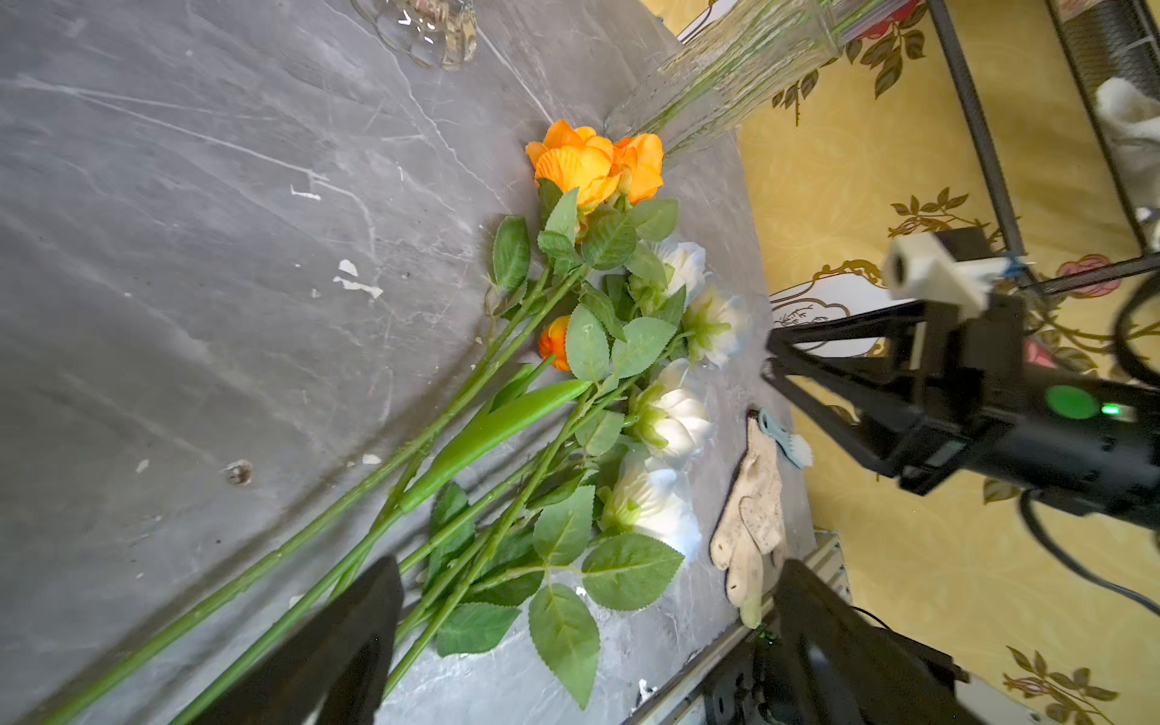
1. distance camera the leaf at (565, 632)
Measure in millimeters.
210
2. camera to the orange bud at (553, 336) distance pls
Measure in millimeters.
280
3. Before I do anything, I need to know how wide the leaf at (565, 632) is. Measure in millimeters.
32
